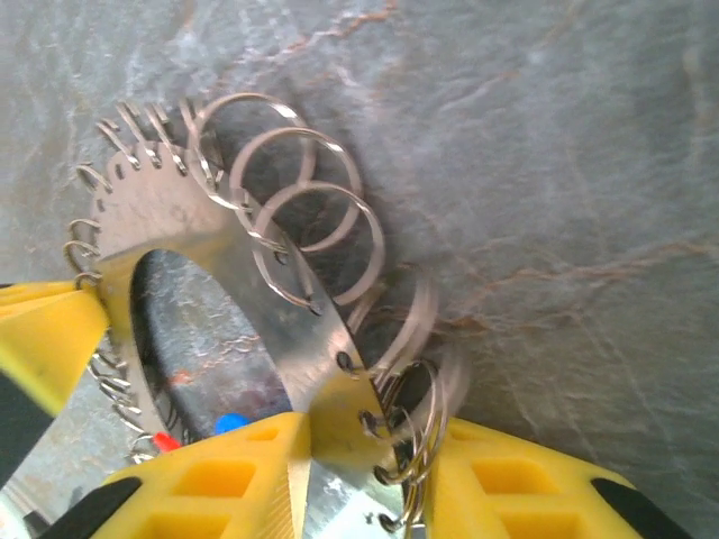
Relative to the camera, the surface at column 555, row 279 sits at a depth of 0.067 m.
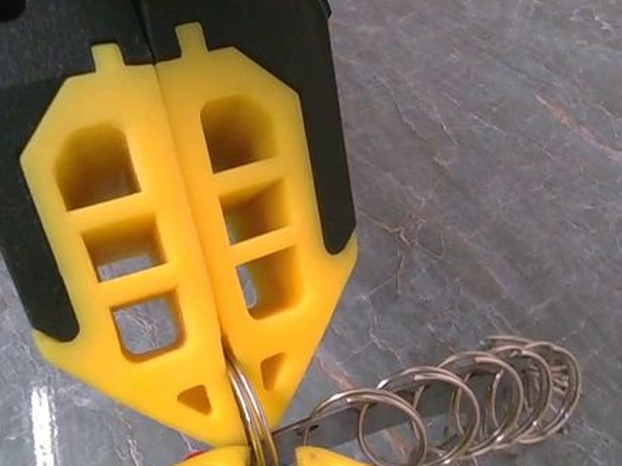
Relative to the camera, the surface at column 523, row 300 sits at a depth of 0.314 m.
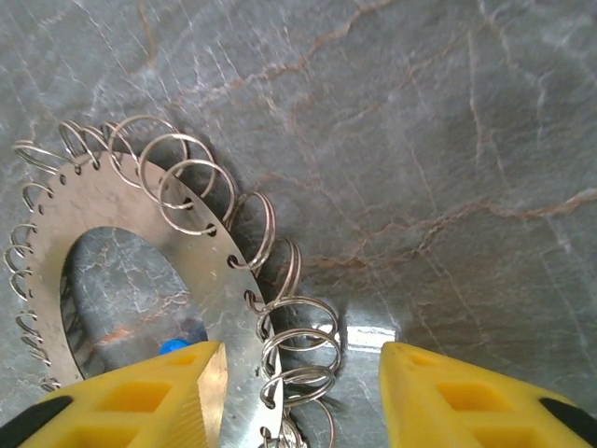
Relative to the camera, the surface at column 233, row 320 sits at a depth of 0.116 m.
